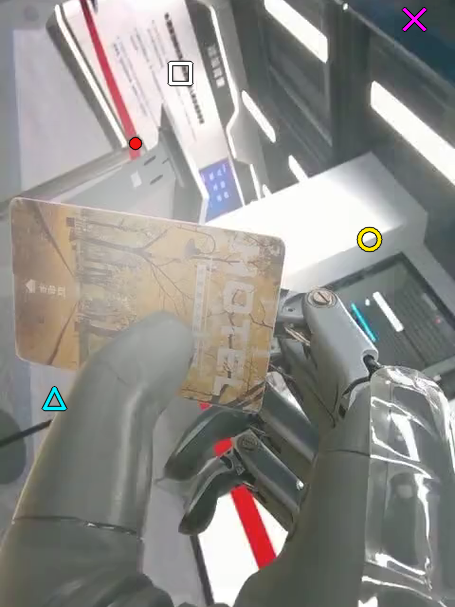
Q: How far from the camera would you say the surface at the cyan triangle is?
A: 2.04 m or so.
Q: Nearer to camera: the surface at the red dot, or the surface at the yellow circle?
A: Pretty sure it's the surface at the red dot.
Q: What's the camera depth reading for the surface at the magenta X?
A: That's 2.49 m.
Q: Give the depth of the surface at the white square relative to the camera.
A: Approximately 7.17 m.
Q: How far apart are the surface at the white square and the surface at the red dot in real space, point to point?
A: They're about 6.29 m apart.
